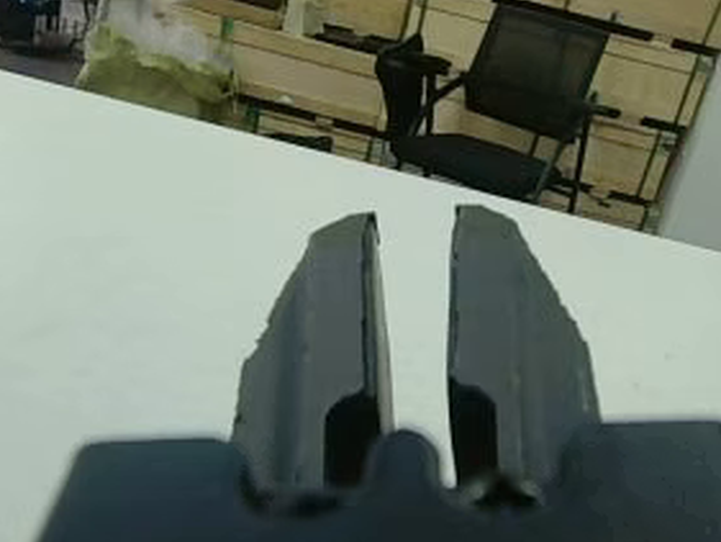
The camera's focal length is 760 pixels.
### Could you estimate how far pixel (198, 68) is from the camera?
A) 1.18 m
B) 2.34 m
B

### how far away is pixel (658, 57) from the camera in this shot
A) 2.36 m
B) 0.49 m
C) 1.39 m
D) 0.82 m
A

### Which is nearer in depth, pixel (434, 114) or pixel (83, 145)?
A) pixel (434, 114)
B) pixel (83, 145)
B

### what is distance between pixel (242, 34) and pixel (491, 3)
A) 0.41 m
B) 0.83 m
B

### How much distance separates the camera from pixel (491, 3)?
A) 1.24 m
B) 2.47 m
B

